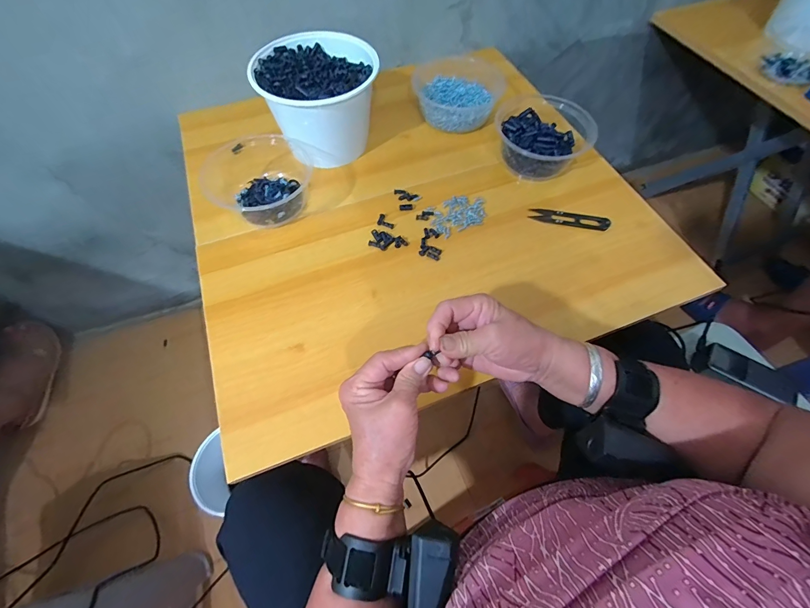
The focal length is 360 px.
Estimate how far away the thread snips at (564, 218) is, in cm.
47.5
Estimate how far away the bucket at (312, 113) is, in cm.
50.9
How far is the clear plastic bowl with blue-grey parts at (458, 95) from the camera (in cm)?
56.5
